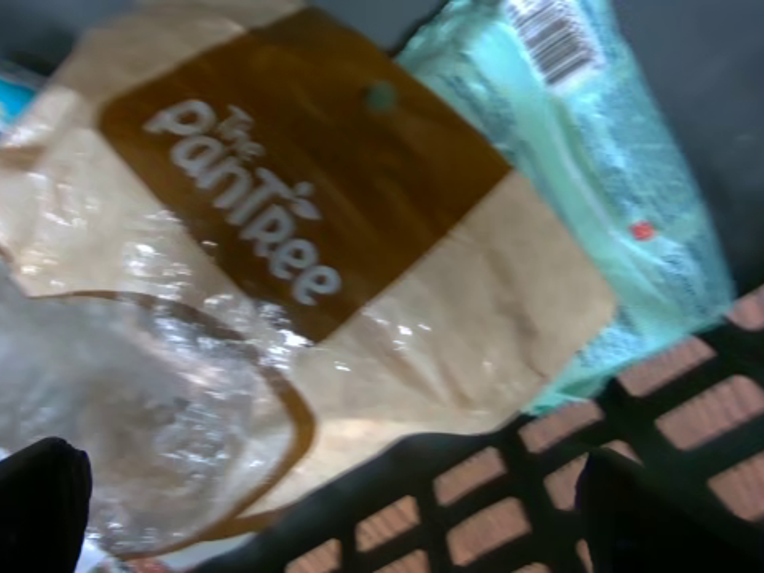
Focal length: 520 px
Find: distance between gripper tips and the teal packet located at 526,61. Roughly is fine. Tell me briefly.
About 123 mm.

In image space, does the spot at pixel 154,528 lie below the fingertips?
Yes.

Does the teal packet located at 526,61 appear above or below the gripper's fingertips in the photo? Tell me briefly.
In the photo, the teal packet located at 526,61 is above the gripper's fingertips.

